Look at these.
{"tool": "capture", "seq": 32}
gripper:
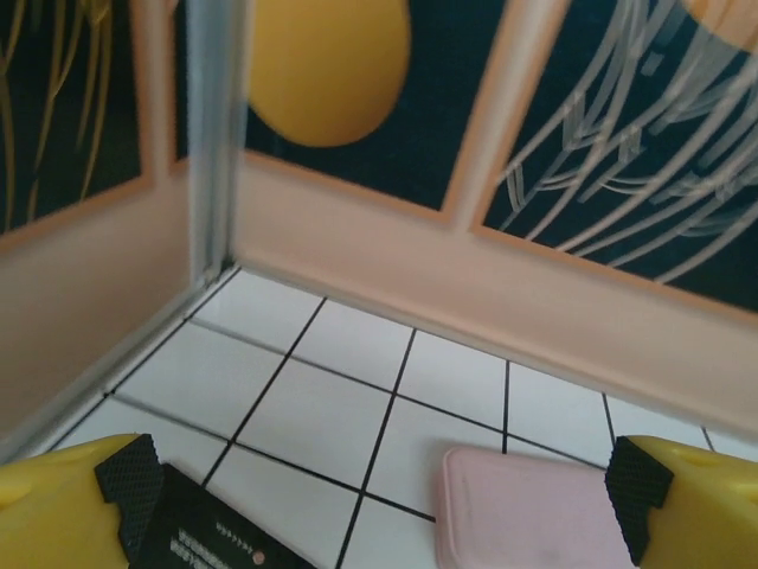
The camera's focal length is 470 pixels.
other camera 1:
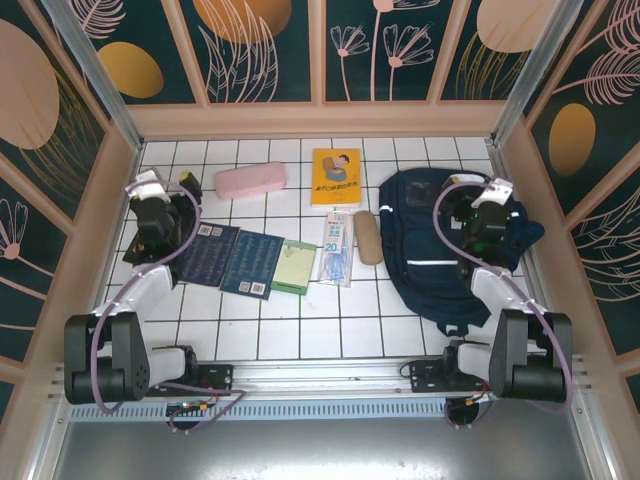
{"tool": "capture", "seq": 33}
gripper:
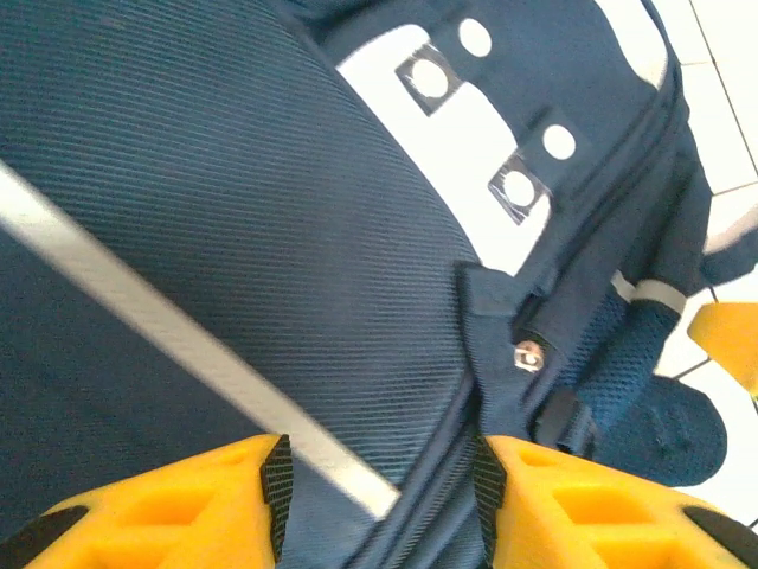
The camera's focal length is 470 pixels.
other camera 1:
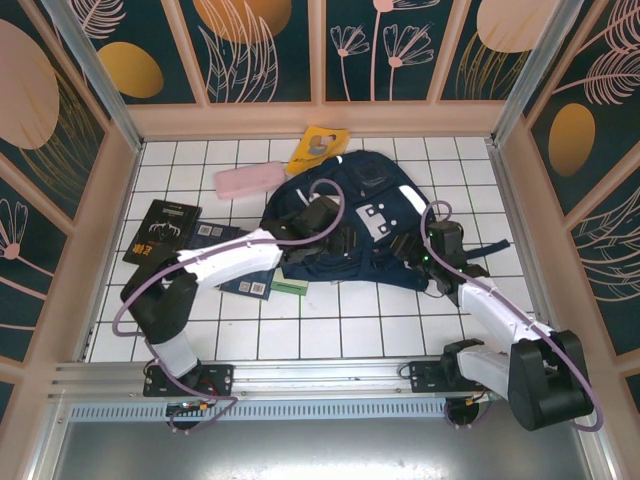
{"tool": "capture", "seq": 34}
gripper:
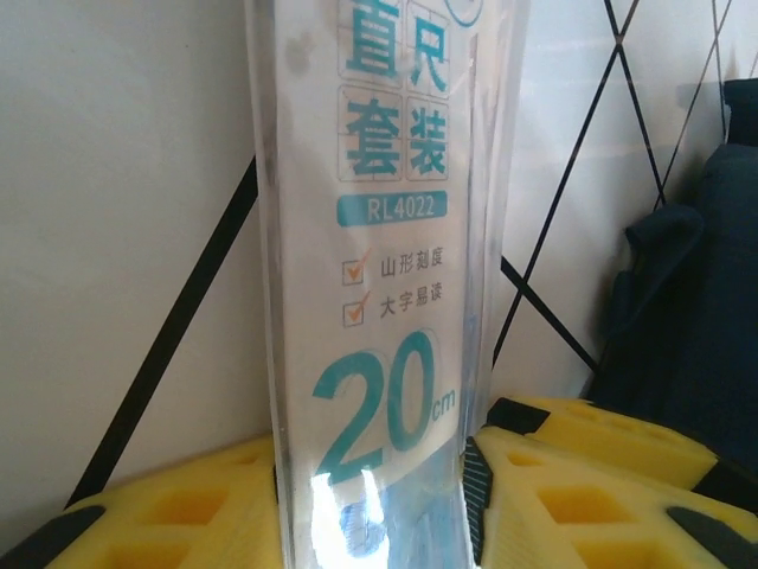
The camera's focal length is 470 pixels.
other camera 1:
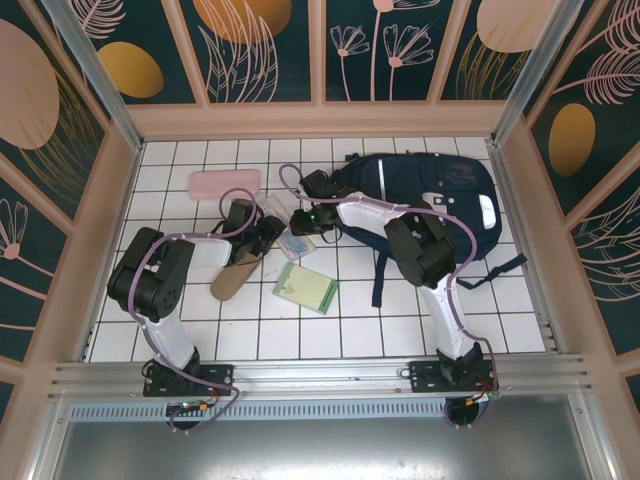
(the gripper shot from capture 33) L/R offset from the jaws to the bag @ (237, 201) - Left by 4.3 cm.
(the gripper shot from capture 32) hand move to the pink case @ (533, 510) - Right by 10.2 cm / down by 19.9 cm / forward by 14.4 cm.
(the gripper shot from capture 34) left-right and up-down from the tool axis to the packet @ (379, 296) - Left by 0.1 cm / up by 3.3 cm.
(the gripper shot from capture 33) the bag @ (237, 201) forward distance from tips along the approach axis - 6.7 cm.
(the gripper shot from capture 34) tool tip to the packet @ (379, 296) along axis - 0.6 cm.
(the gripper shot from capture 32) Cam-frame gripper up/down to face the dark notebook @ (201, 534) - Down.
